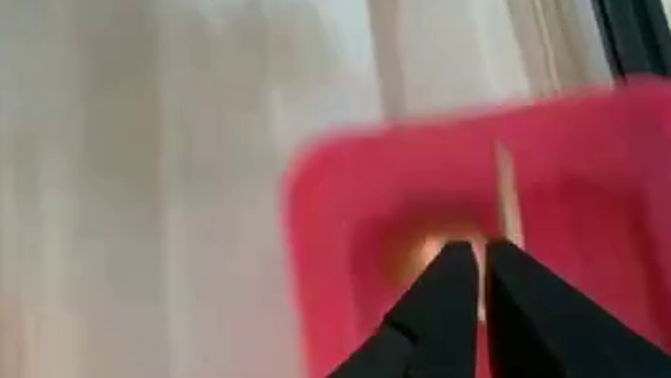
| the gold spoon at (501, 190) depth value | 227 mm |
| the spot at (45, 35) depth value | 273 mm |
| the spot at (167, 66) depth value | 263 mm |
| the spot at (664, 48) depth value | 224 mm |
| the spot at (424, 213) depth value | 229 mm |
